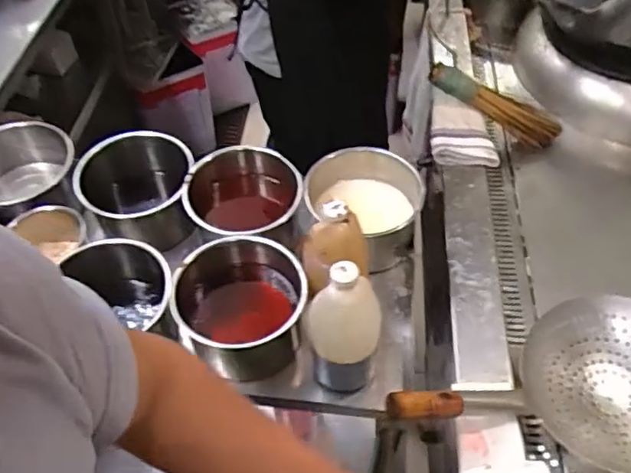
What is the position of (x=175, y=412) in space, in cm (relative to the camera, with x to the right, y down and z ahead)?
(-11.4, 14.4, 49.0)

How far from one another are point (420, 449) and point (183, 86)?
132.3cm

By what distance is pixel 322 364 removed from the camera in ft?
2.74

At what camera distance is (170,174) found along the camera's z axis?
1.04m

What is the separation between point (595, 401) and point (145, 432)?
643 mm

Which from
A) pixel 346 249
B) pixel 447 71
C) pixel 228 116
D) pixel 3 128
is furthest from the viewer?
pixel 228 116

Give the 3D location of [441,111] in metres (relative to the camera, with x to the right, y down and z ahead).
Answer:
(0.250, -0.249, 1.190)

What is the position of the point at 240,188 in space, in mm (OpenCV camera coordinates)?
(-129, -82, 1022)

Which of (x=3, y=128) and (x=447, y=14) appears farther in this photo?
(x=447, y=14)

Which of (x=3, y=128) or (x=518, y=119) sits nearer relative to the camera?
(x=3, y=128)

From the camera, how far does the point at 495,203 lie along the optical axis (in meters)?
1.08

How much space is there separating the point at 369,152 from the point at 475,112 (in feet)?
1.15

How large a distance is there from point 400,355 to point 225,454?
1.398 feet

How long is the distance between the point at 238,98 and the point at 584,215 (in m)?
1.44

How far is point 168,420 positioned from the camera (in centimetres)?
49.1

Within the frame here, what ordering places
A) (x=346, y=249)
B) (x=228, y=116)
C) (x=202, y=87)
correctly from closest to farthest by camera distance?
(x=346, y=249)
(x=202, y=87)
(x=228, y=116)

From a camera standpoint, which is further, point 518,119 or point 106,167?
point 518,119

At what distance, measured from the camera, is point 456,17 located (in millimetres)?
1393

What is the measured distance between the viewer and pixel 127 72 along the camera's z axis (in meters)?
1.80

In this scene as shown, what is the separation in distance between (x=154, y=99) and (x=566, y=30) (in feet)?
3.81

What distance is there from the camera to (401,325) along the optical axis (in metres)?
0.89

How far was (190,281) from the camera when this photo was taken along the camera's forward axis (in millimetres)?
799

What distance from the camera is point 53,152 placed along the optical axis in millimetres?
1040
